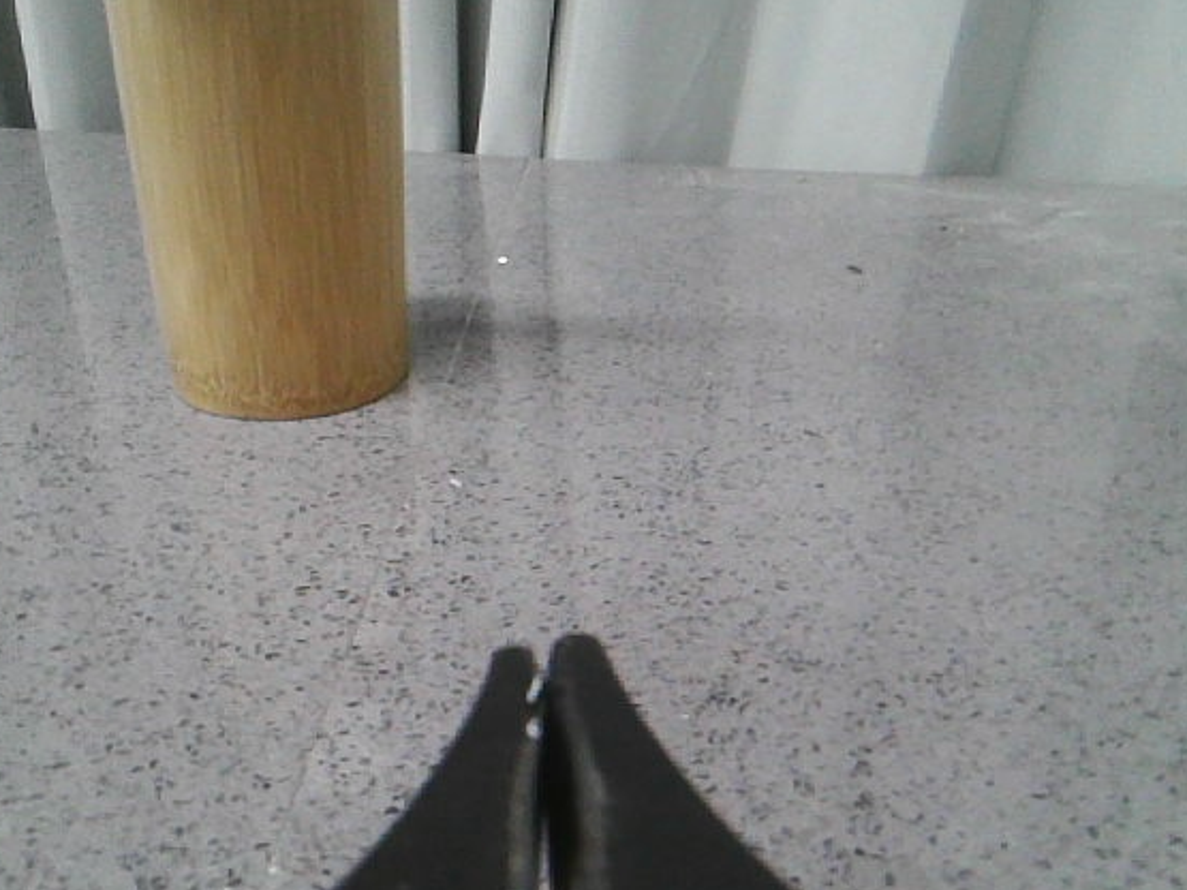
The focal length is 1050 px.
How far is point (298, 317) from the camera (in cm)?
31.6
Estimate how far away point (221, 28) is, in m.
0.276
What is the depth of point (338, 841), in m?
0.190
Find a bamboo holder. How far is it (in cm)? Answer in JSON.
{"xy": [257, 63], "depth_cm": 28.0}
